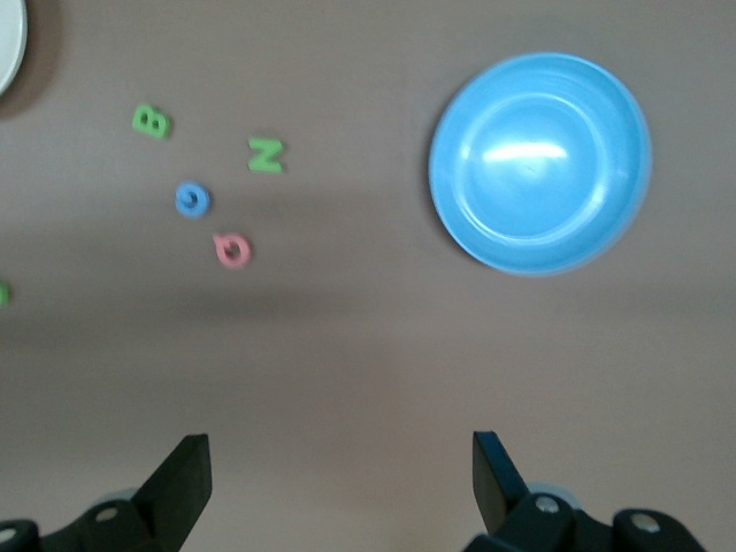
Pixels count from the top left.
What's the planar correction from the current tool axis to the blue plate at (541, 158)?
6.9 inches to the right, then 5.6 inches up
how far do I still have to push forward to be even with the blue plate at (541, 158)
10.8 inches
